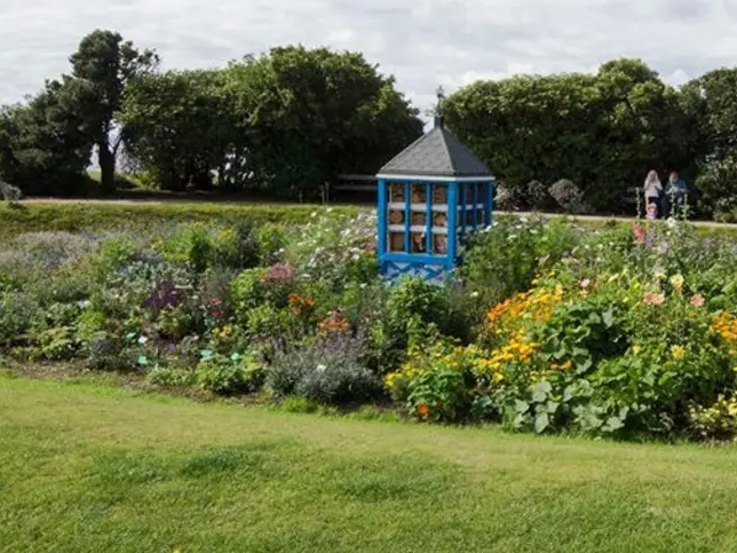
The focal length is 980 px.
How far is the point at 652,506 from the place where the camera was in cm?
455

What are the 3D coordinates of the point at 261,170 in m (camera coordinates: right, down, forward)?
(-2.87, -2.85, 26.28)

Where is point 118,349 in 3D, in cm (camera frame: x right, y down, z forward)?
(-227, 66, 894)

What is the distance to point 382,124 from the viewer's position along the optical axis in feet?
86.4

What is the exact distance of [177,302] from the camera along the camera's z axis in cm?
984

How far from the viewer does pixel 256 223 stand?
14.8 meters

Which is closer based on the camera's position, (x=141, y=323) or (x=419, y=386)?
(x=419, y=386)

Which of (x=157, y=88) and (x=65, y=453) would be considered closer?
(x=65, y=453)

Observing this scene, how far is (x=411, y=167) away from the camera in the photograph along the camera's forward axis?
36.5ft

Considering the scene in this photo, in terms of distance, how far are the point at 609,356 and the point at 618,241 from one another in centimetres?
342

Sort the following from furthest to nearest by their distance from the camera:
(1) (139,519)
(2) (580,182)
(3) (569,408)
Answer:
1. (2) (580,182)
2. (3) (569,408)
3. (1) (139,519)

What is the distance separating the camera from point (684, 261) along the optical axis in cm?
936

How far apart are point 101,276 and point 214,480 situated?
6.46 meters

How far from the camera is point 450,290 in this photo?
9297 mm

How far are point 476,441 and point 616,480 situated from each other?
1.26 metres

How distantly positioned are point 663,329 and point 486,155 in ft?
58.0

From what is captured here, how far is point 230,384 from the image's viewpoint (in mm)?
7941

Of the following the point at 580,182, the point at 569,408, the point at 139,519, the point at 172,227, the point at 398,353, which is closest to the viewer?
the point at 139,519

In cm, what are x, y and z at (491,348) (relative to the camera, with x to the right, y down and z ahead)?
(105, 61, 829)

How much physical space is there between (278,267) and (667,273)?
3.75 m

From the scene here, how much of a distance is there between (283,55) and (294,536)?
73.8 ft

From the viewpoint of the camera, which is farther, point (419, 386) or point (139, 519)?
point (419, 386)

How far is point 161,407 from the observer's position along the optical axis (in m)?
7.07
